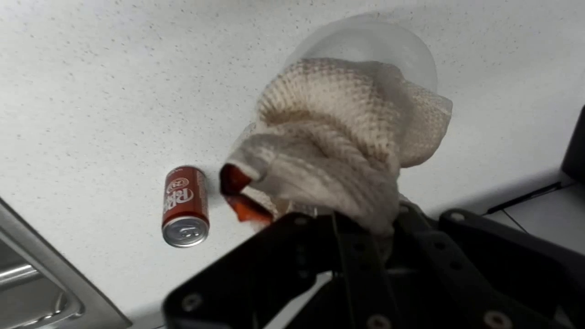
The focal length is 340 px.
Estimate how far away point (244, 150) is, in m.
0.140
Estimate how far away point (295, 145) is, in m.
0.139
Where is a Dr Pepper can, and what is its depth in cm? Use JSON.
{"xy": [185, 205], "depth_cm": 40.3}
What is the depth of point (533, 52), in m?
0.497
